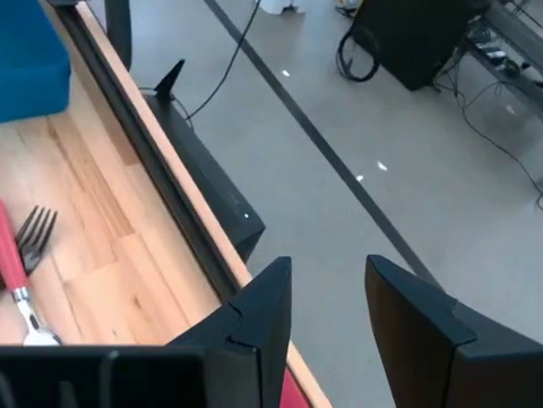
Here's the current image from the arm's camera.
What's the depth to pixel column 346, row 292? Give it in metres. Just the number.
=> 1.34
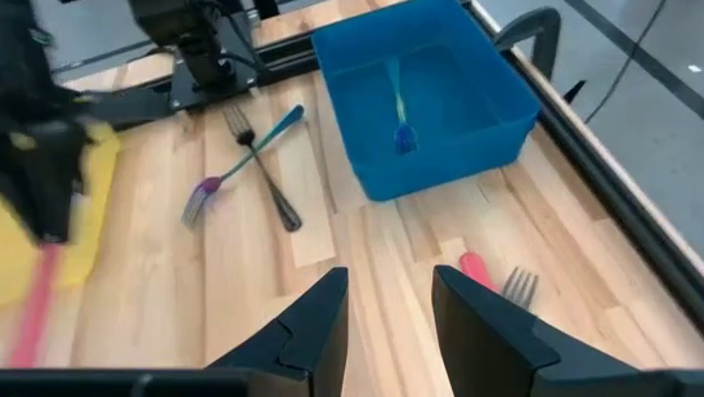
What's the depth to pixel column 201, row 48? Give it in metres. Just the number.
=> 0.55
